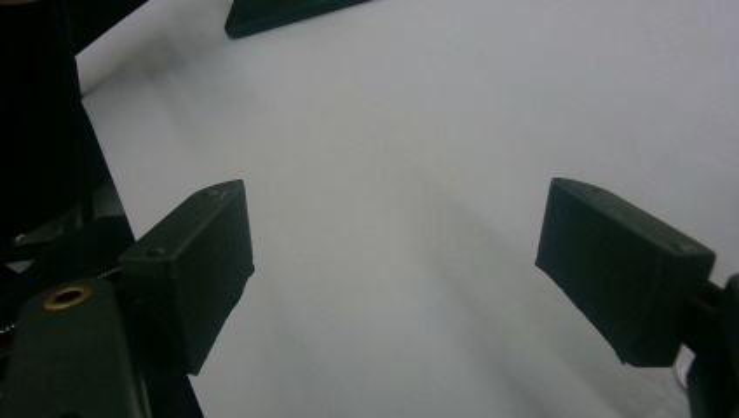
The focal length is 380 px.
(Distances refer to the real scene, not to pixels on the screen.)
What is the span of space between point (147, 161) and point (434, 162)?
22.9 cm

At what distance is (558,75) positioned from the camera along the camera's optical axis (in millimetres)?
210

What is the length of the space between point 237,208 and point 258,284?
4.72 inches

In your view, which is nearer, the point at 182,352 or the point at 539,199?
the point at 182,352

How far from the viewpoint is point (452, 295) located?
16.9 centimetres

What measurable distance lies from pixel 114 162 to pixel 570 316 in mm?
343

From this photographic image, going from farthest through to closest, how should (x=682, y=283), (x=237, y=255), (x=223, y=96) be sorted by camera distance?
(x=223, y=96), (x=237, y=255), (x=682, y=283)

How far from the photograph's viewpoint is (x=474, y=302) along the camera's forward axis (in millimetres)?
164

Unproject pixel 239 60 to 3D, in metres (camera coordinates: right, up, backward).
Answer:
(-0.111, 0.128, -0.325)

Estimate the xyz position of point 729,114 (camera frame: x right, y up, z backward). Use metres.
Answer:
(0.161, 0.042, -0.169)

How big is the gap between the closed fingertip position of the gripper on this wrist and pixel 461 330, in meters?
0.07

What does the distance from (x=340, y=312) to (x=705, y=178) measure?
6.65 inches

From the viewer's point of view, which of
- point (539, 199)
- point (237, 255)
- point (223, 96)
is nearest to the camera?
point (237, 255)

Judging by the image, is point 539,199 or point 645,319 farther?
point 539,199

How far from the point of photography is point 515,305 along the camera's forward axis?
15.8cm

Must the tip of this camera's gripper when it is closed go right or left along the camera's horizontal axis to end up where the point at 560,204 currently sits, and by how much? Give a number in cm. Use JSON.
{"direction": "right", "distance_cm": 3.9}

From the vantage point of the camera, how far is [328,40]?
297mm

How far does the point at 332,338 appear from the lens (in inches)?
6.96

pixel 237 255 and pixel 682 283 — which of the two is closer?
pixel 682 283

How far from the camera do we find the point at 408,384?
156 millimetres

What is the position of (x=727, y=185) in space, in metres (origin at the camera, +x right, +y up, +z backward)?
(0.147, 0.010, -0.154)

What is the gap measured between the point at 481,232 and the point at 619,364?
73 millimetres

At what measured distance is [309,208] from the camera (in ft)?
0.72

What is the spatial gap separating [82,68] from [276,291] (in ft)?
1.33

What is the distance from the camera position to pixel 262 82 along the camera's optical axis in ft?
0.98

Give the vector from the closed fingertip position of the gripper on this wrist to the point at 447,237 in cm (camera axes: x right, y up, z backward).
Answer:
(2.9, -0.8, -7.1)

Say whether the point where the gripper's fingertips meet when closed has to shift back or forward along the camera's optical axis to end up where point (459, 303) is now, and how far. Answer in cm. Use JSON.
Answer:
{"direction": "forward", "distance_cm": 5.4}
